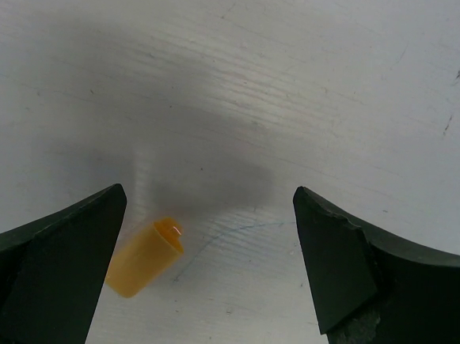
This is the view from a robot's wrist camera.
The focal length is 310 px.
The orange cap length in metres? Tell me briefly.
I'd say 0.047 m.
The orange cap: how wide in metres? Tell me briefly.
0.022 m wide.
